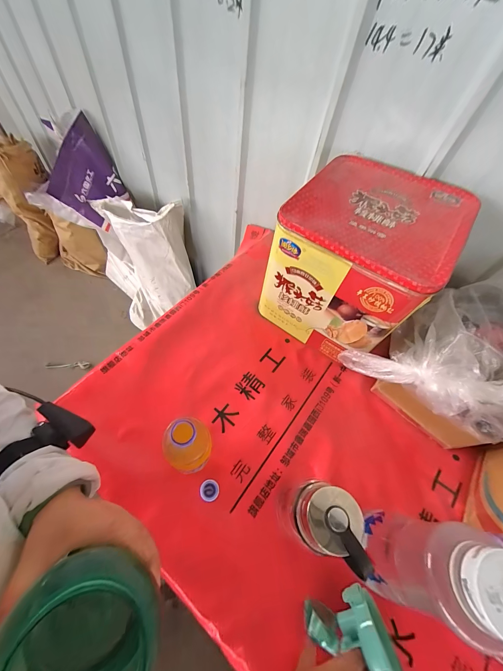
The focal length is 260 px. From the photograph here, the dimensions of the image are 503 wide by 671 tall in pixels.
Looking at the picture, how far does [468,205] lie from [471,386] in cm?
30.6

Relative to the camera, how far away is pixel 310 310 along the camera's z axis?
1.716ft

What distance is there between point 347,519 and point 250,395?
277 mm

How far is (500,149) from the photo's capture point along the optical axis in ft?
1.461

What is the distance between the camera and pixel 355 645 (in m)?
0.353

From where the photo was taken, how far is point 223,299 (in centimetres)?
67.3

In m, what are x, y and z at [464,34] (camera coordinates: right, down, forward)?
(0.299, -0.427, 0.387)

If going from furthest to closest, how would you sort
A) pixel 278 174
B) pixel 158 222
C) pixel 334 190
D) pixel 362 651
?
1. pixel 158 222
2. pixel 278 174
3. pixel 334 190
4. pixel 362 651

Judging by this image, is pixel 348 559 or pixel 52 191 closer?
pixel 348 559

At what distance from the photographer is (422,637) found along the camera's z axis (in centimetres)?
39.3

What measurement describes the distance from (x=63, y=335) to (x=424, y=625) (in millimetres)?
1876

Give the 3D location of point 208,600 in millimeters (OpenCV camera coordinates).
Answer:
(-66, 383, 374)

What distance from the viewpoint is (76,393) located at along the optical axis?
0.495 metres

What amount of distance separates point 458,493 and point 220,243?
3.578 feet

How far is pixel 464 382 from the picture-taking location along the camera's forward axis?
393mm

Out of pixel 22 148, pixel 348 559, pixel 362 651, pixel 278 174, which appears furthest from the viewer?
pixel 22 148

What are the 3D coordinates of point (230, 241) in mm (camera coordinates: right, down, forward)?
(-107, -417, 1152)

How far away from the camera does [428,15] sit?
1.275 ft

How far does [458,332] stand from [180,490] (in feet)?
1.648

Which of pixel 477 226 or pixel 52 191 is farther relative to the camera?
pixel 52 191

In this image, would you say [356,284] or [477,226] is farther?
[477,226]

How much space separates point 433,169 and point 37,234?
2255mm

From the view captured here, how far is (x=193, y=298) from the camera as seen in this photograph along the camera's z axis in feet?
2.117
